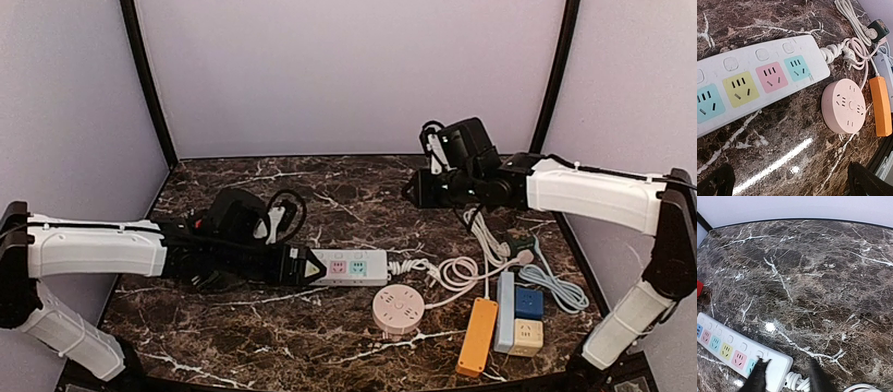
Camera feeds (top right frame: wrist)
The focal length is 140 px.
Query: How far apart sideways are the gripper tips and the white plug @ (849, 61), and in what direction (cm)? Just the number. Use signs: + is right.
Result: 12
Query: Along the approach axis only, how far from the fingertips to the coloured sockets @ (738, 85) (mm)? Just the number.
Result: 77
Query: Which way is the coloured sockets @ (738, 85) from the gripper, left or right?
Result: left
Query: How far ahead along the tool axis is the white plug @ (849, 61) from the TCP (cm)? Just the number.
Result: 22
